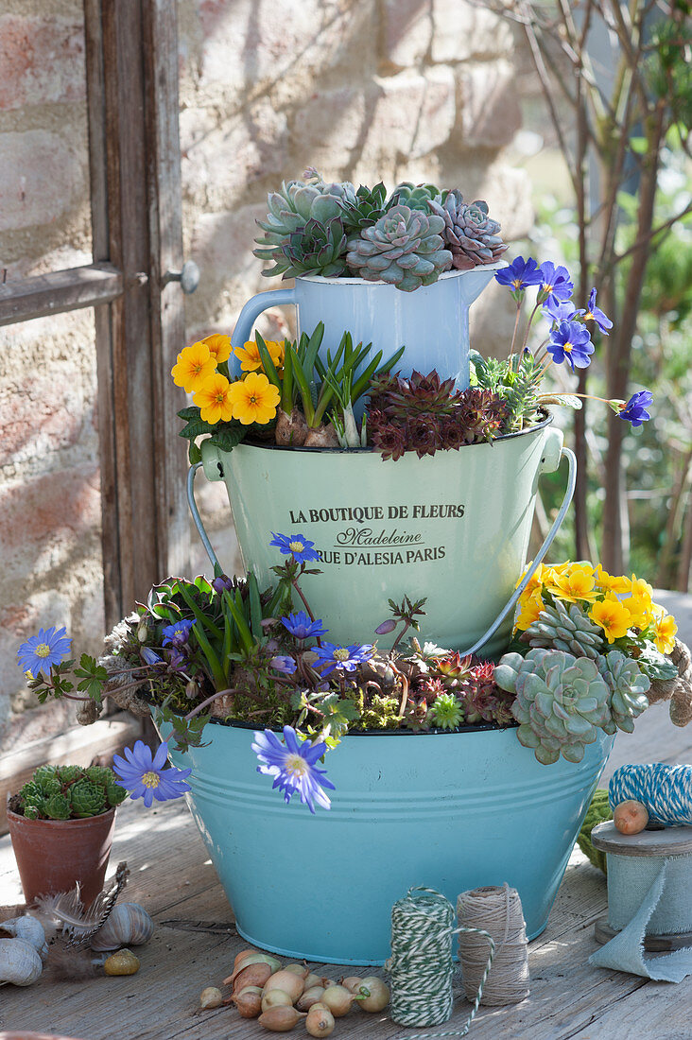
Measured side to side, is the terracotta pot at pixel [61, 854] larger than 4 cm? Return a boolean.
True
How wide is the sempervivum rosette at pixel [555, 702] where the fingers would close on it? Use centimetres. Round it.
8 cm
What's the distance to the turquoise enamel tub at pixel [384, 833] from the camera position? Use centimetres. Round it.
131 cm
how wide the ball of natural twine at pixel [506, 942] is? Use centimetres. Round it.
5 cm
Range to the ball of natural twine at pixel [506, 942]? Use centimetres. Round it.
128 cm
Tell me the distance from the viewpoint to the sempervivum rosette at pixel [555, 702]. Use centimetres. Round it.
128 cm
